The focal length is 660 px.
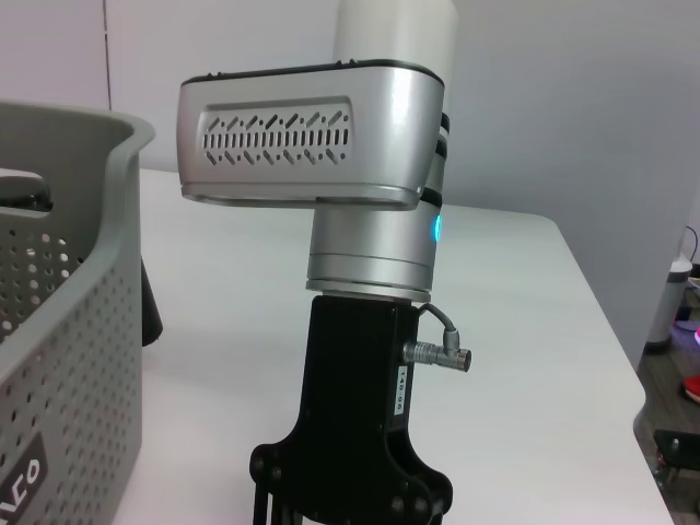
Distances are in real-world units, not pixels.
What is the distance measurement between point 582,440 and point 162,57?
2.147 feet

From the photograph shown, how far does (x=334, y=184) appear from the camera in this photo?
8.90 inches

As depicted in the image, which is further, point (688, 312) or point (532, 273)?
point (688, 312)

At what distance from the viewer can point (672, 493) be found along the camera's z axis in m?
1.431

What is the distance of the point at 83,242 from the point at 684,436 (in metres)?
1.423

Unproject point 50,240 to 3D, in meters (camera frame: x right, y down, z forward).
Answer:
(-0.164, -0.015, 0.378)

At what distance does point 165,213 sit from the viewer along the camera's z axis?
0.733 meters

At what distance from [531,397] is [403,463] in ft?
0.855

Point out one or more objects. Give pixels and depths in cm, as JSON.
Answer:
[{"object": "bin wall", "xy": [66, 329], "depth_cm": 25.5}]

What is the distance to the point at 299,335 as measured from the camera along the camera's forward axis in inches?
20.64

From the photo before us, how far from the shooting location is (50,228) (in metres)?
0.375

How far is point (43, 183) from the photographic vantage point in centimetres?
44.5

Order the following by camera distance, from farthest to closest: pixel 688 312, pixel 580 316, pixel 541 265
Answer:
1. pixel 688 312
2. pixel 541 265
3. pixel 580 316

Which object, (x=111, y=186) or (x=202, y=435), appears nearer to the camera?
(x=111, y=186)

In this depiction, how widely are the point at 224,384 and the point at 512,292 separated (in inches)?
11.99

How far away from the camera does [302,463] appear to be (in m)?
0.255

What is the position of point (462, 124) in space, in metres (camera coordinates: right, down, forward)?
(0.149, -0.179, 0.836)

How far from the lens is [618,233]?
34.91 inches
